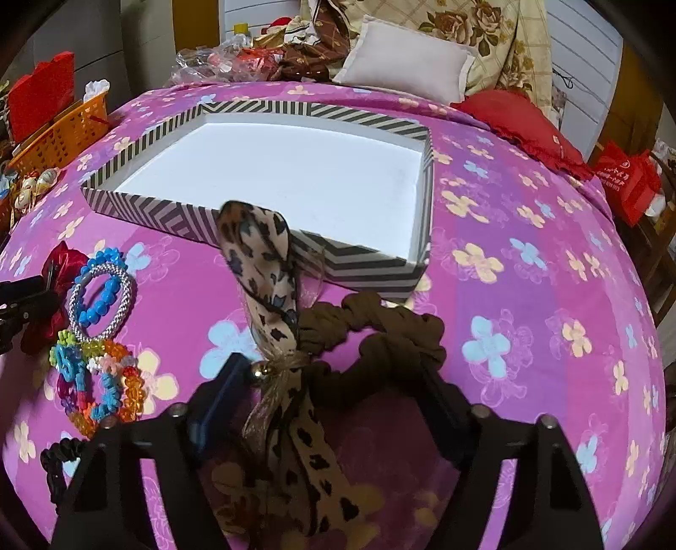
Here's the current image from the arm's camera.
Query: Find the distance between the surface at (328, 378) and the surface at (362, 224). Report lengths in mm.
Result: 117
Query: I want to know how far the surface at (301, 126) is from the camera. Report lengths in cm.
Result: 28.3
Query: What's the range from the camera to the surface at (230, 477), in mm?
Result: 84
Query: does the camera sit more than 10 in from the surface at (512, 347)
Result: no
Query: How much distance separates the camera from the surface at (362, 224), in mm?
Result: 182
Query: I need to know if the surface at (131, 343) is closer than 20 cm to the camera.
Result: yes
